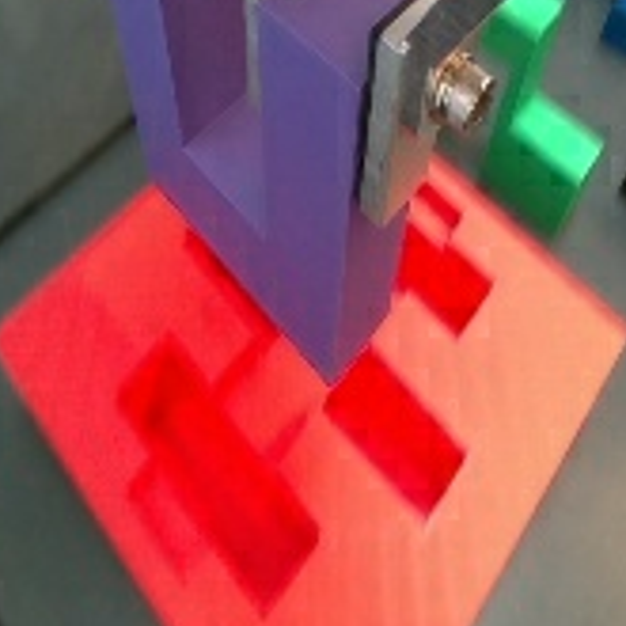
further back: the spot at pixel 252,498 or the spot at pixel 146,100	The spot at pixel 252,498
distance between the spot at pixel 1,407 and the spot at pixel 445,407	0.244 m
the spot at pixel 111,358 depth value	0.290 m
the spot at pixel 111,358–the spot at pixel 278,396 distance	0.083 m
the spot at pixel 445,407/the spot at pixel 1,407 farther from lens	The spot at pixel 1,407
